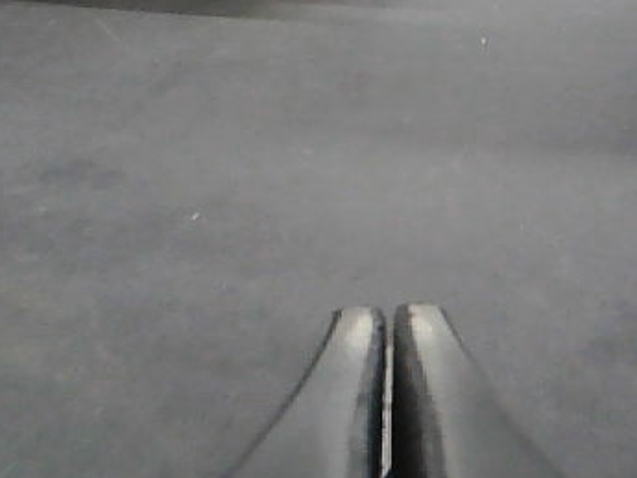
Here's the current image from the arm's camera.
greater camera distance (the surface at column 250, row 89, the surface at column 469, row 191) ... The surface at column 250, row 89
more remote of the surface at column 383, row 109 and the surface at column 410, row 301 ... The surface at column 383, row 109
the surface at column 536, row 172 distance from the surface at column 410, row 301 ... 19 cm
depth at the surface at column 628, row 102 ... 80 cm
the surface at column 231, row 8 depth from viewpoint ... 107 cm
the surface at column 536, row 172 distance from viewpoint ... 70 cm
